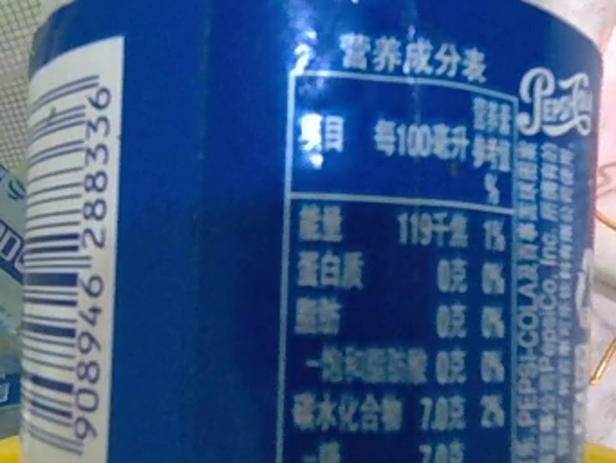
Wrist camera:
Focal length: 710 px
> What's the depth of the surface at column 172, row 163 in this frame (centimetres)? Just the number.
5.8
> Along the viewing direction, how far away is the large blue-labelled bottle seen at column 311, row 286 (centimetres)? Just the number.
5.5
> Depth of the surface at column 365, row 143 from the viewer (centimetres)? Just the number.
5.6
